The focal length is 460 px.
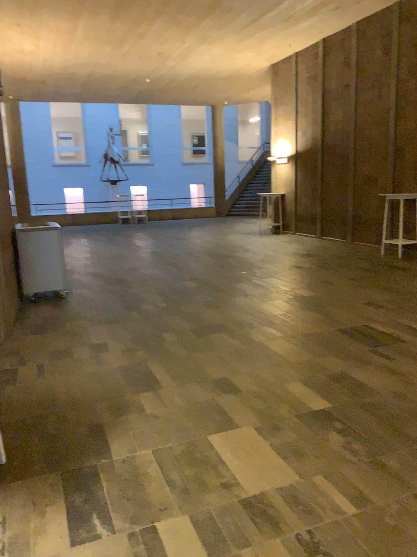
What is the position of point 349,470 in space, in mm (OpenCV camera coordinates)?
(755, 1049, 2453)

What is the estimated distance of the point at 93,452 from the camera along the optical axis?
8.83 feet

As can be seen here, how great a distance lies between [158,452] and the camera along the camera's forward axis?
2674mm

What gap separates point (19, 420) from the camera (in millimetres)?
3086

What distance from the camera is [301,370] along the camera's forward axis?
3770mm

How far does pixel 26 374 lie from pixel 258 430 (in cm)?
207

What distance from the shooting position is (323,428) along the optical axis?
9.39 feet

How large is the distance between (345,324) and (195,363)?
1.85 metres

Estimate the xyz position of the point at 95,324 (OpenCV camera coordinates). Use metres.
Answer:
(-1.20, 0.55, 4.94)

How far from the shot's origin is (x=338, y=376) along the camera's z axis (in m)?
3.62

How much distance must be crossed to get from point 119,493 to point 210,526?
0.53 m

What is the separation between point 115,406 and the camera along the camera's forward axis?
10.6 ft

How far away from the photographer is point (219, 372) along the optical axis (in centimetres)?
377

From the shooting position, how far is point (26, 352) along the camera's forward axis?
430 cm

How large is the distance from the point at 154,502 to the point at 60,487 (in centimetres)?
53

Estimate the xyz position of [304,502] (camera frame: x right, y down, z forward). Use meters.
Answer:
(0.46, 1.10, 2.21)
